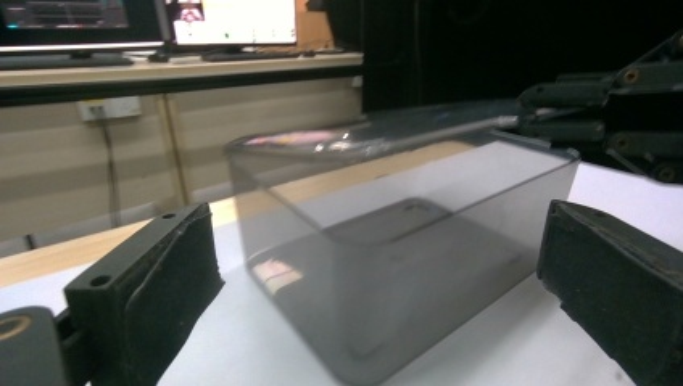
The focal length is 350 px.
Estimate how far from the lens pixel <248, 126> is. Reply in plain English.
Pixel <248, 126> sits about 1.52 metres away.
how much farther is pixel <389, 68> compared to pixel <303, 267>
Reply in plain English.
1.20 metres behind.
How far back from pixel <550, 185> is pixel <242, 52> along the optical axis? Reply in plain English.
Pixel <242, 52> is farther by 1.43 metres.
Is pixel <174, 259> located more distant from the camera compared to pixel <147, 105>? Write 1 for yes and 0 for no.
0
Roughly how far is pixel <550, 185> from pixel <174, 259> in the actual scene? Reply in plain English.
About 0.24 metres.
need distance pixel <242, 52> to pixel <248, 126>
Reply in plain English.
Roughly 0.42 metres.
